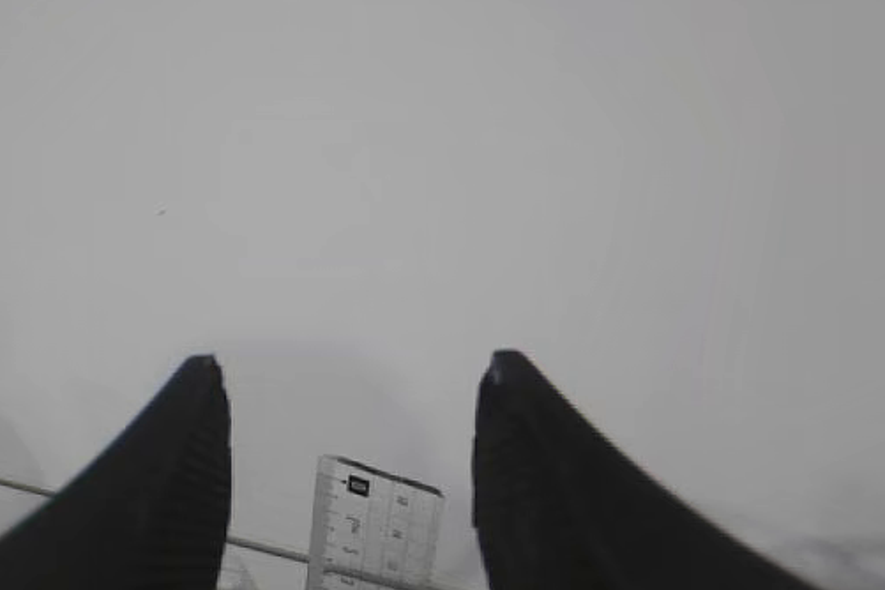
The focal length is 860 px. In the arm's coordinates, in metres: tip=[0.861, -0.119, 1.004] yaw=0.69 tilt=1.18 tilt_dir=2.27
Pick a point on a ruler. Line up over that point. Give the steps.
Ruler: pixel (370, 557)
Spot straight below the gripper: below the picture
Error right in the picture ≈ 0.003 m
Error up in the picture ≈ 0.017 m
Picture right, in the arm's axes = (cos(yaw), sin(yaw)) = (cos(0.69), sin(0.69)) = (0.771, 0.637)
Picture up, in the arm's axes = (-sin(yaw), cos(yaw)) = (-0.637, 0.771)
Move = error right × picture right + error up × picture up = 0.003 × (0.771, 0.637) + 0.017 × (-0.637, 0.771) = (-0.009, 0.015) m
New position = tip + move = (0.861, -0.119) + (-0.009, 0.015) = (0.852, -0.104) m
Length of the move = √((-0.009)² + 0.015²) = 0.017 m
Lined up already (within 0.02 m)? 0.017 < 0.02, so yes
